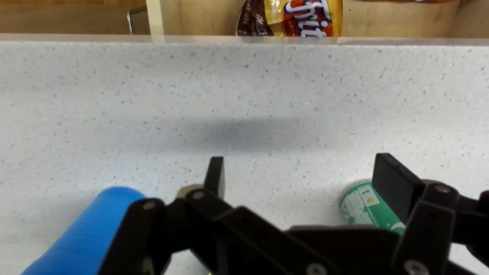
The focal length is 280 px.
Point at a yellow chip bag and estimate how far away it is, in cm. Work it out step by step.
Position in the image: (270, 17)
Opposite edges: (238, 18), (342, 18)
Size in the image = 342 − 238 = 104 px
Physical size ≈ 11.9 cm
Depth = focal length × physical size ÷ size in the image = 280 × 11.9 ÷ 104 = 32.0 cm
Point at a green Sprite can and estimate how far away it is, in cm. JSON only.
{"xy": [365, 210], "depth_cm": 24.6}
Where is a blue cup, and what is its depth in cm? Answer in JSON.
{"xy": [73, 256], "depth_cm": 19.7}
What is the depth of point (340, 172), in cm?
27.3
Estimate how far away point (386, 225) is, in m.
0.224
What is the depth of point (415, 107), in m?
0.241
